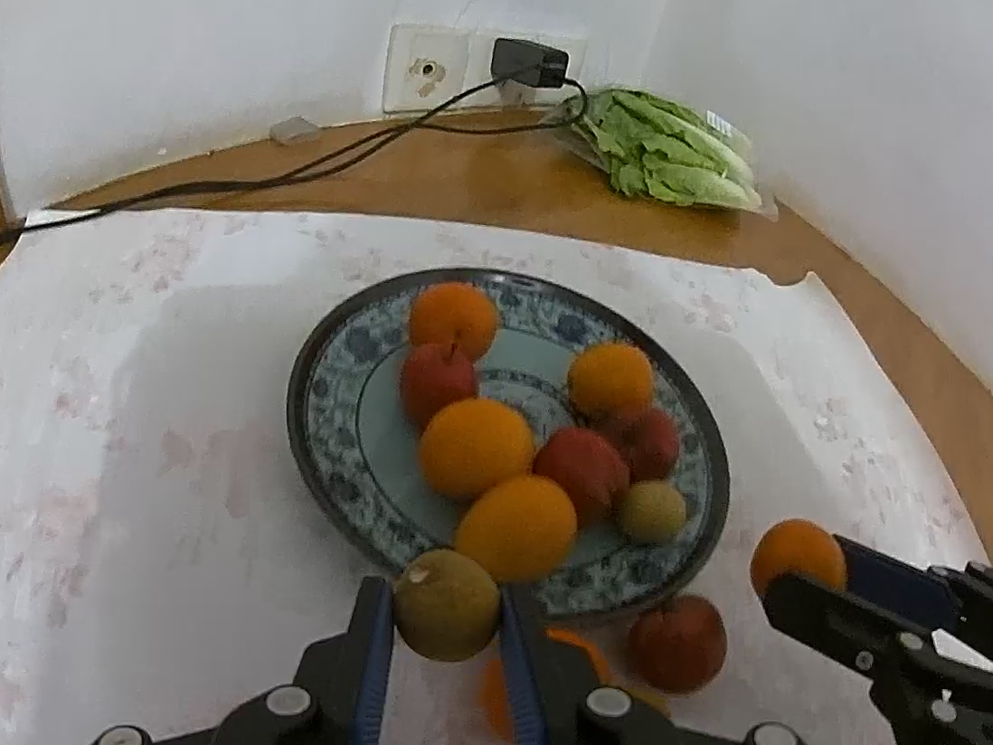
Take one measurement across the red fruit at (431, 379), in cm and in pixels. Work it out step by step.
Actual size ≈ 2.7 cm
Opposite edges: (402, 397), (468, 358)
Size in pixels = sqrt((468 - 402)^2 + (397 - 358)^2) = 77 px
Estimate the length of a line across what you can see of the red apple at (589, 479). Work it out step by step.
Actual size ≈ 3.0 cm
Opposite edges: (553, 436), (612, 505)
Size in pixels = sqrt((612 - 553)^2 + (505 - 436)^2) = 91 px
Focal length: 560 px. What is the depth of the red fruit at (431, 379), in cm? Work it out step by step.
Distance from the camera = focal length * actual size / size in pixels = 560 * 2.7 / 77 = 19.6 cm
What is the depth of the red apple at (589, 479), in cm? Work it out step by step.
Distance from the camera = focal length * actual size / size in pixels = 560 * 3.0 / 91 = 18.5 cm
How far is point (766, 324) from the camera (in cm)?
32.0
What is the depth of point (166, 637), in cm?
14.8
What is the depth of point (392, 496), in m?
0.187
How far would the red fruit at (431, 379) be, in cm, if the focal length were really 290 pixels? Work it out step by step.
Distance from the camera = focal length * actual size / size in pixels = 290 * 2.7 / 77 = 10.2 cm
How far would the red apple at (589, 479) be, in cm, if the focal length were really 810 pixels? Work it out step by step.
Distance from the camera = focal length * actual size / size in pixels = 810 * 3.0 / 91 = 26.7 cm
